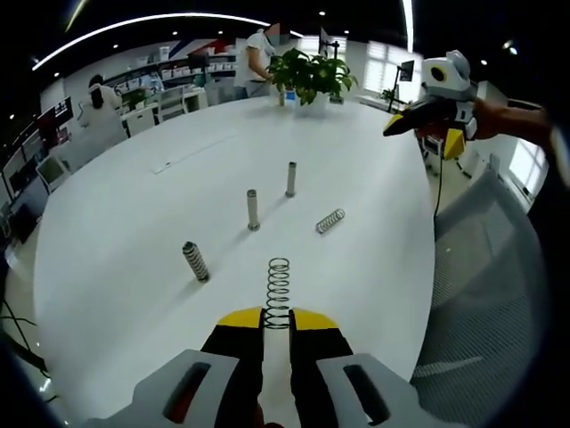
**Question:** Next: the surface at (272,146) or the surface at (137,331), which is closer to the camera?
**Answer:** the surface at (137,331)

**Question:** I want the depth gap: how far behind the surface at (373,310) is the surface at (233,102)?
**Answer:** 884 millimeters

**Question:** Which of these is closer to the viewer: the surface at (128,292) or the surface at (216,223)?
**Answer:** the surface at (128,292)

**Question:** Measure how far the surface at (216,223) and the surface at (233,102) are from each other.
**Answer:** 1162 millimeters

**Question:** The surface at (373,310) and the surface at (272,146): distance?
**Answer:** 423 millimeters

**Question:** What's the range from the camera to the surface at (204,299)?
**Answer:** 176 millimeters

